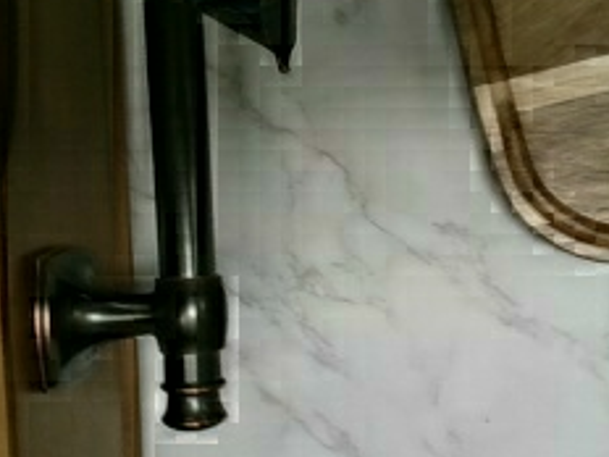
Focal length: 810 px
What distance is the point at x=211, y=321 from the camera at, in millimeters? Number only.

300

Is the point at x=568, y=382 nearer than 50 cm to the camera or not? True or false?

True

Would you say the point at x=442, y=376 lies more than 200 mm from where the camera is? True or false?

True

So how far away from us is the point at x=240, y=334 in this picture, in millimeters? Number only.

384

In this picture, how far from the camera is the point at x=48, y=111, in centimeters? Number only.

30

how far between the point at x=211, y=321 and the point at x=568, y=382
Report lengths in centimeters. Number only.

17

